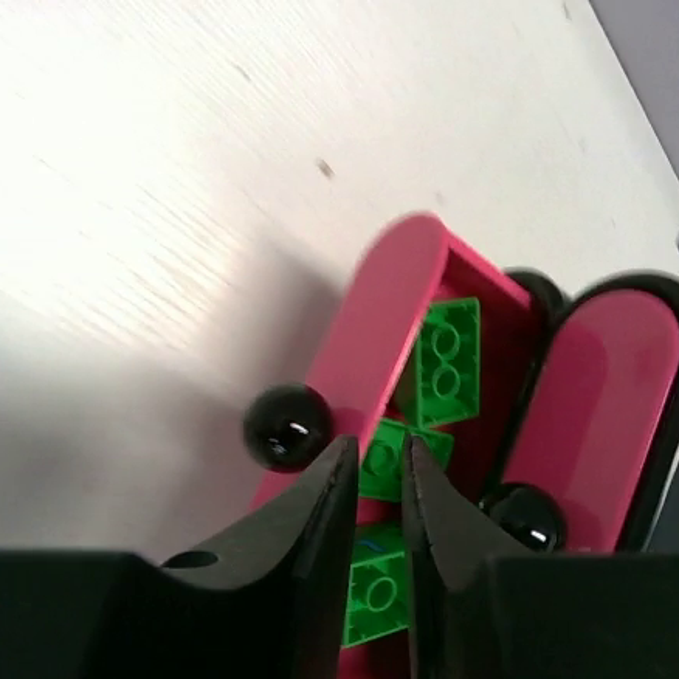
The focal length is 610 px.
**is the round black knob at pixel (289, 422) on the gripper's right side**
no

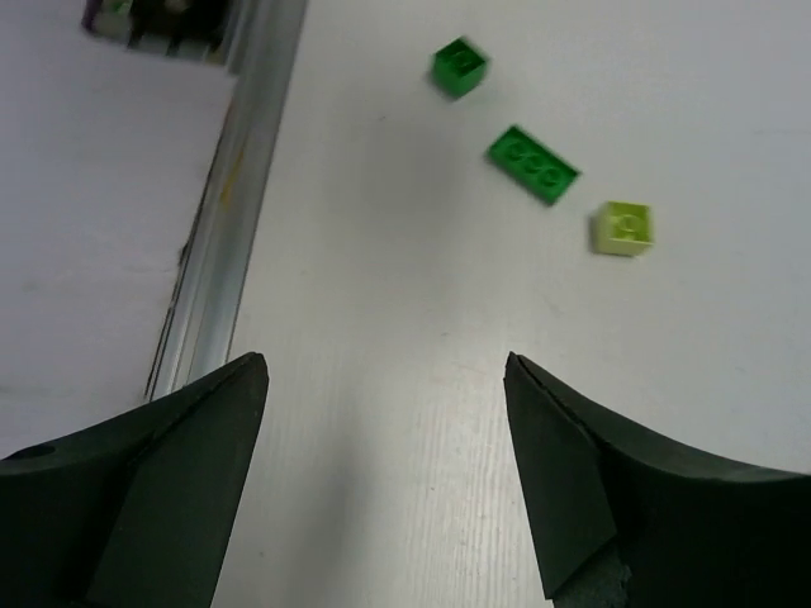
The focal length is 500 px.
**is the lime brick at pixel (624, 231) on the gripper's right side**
yes

